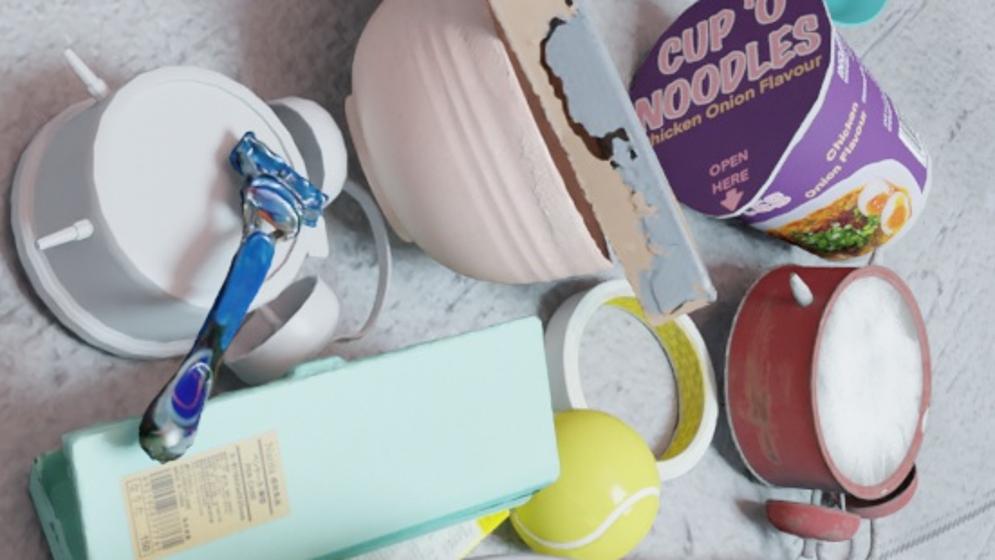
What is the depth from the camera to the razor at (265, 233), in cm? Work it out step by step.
Edges: (269, 148), (166, 461)
Physical size across the line of sight ~ 11.4 cm
Apparent size = sqrt((269 - 166)**2 + (461 - 148)**2) = 330 px
Focal length ~ 1660 px
Distance = focal length * physical size / apparent size = 1660 * 11.4 / 330 = 57.3 cm
